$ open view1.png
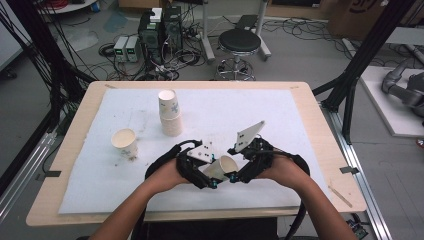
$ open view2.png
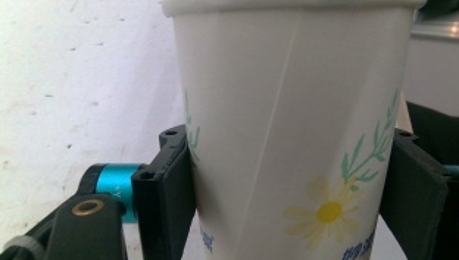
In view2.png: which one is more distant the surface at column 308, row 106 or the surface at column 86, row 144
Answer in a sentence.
Of the pair the surface at column 308, row 106 and the surface at column 86, row 144, the one farther out is the surface at column 86, row 144.
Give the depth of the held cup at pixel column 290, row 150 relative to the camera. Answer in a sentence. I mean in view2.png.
Looking through the camera, the held cup at pixel column 290, row 150 is about 3 inches away.
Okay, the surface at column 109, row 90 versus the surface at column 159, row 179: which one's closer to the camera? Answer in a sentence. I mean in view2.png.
Of the surface at column 159, row 179 and the surface at column 109, row 90, the one nearer the lens is the surface at column 159, row 179.
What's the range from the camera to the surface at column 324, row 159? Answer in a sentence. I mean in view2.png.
From where the picture was taken, the surface at column 324, row 159 is about 3 inches away.
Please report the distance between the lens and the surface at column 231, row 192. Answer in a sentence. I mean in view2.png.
The z-distance from the camera to the surface at column 231, row 192 is 3 inches.
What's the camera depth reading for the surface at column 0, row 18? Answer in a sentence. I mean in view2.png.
The range from the camera to the surface at column 0, row 18 is 10 inches.
